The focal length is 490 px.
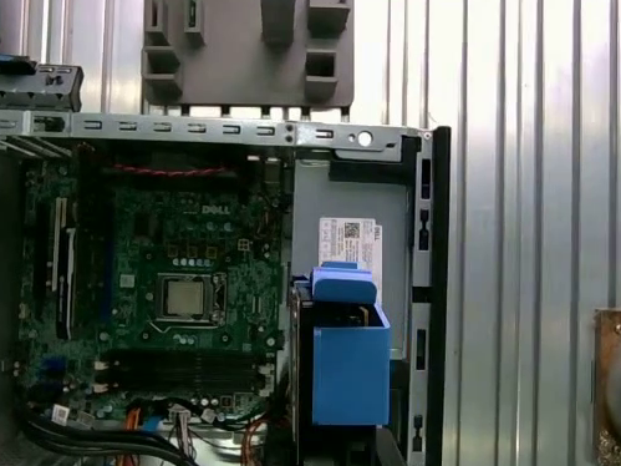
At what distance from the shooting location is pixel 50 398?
44.0cm

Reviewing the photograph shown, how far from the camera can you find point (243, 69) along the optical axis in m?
0.487

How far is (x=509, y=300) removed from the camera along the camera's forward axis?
1.630 ft

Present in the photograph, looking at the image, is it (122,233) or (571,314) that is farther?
(571,314)

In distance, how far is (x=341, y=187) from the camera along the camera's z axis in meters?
0.332

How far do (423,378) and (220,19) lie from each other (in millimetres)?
384

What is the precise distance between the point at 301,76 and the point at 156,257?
0.741 ft

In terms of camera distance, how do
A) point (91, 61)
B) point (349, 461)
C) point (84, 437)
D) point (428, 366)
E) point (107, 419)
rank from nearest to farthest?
point (349, 461) → point (428, 366) → point (84, 437) → point (107, 419) → point (91, 61)

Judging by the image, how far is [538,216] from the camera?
50.3 cm

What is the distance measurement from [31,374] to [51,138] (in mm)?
247

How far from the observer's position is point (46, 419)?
38.1 cm

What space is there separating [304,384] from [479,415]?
0.425 meters

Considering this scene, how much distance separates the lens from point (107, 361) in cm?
44.5

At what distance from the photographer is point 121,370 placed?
448 mm

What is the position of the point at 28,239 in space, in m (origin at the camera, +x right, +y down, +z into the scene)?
(-0.265, 0.006, 0.455)

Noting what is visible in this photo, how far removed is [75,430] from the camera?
0.381 metres

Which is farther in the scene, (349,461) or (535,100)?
(535,100)

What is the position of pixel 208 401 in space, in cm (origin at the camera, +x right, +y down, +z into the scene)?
(-9.5, 15.6, 44.9)

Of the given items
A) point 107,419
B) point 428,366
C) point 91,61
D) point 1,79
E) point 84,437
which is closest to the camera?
point 428,366

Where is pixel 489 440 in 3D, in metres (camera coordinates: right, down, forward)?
(0.180, 0.209, 0.489)

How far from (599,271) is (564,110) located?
169mm

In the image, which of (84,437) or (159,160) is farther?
(84,437)

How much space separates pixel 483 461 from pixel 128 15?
57.0cm
